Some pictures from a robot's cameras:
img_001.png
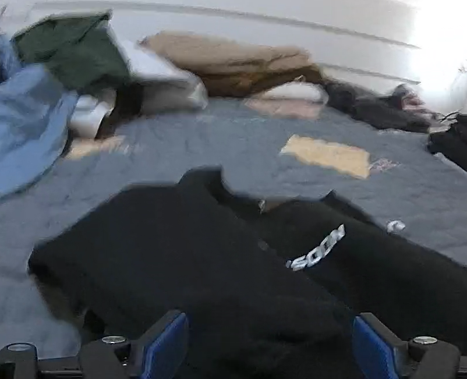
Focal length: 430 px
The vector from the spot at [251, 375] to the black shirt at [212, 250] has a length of 140 millimetres.
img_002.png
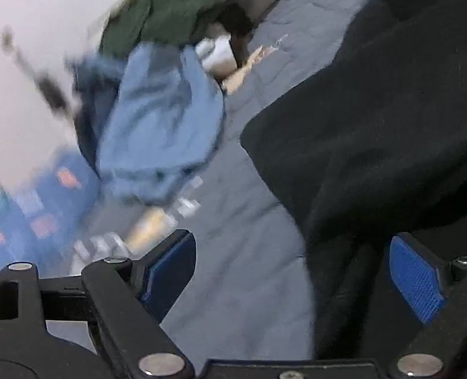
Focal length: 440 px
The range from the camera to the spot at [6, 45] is 1699 millimetres.
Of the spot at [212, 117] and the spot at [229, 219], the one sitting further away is the spot at [212, 117].
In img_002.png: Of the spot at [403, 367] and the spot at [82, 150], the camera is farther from the spot at [82, 150].
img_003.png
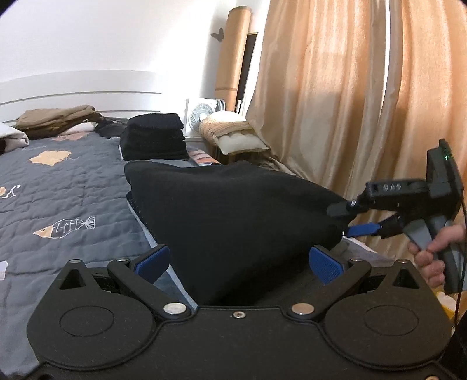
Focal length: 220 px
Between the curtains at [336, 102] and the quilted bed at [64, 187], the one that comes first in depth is the quilted bed.
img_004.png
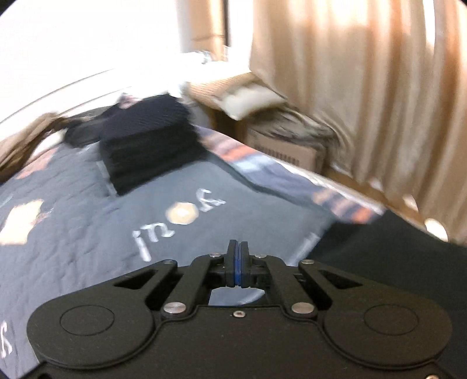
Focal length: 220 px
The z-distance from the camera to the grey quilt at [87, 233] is 296 millimetres.
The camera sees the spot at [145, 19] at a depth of 1083 millimetres.
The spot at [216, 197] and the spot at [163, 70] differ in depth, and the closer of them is the spot at [216, 197].
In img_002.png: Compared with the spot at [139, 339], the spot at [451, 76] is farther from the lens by 204 millimetres.
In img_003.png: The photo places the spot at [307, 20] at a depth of 1037 millimetres.
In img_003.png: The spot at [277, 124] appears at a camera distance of 1381 millimetres.
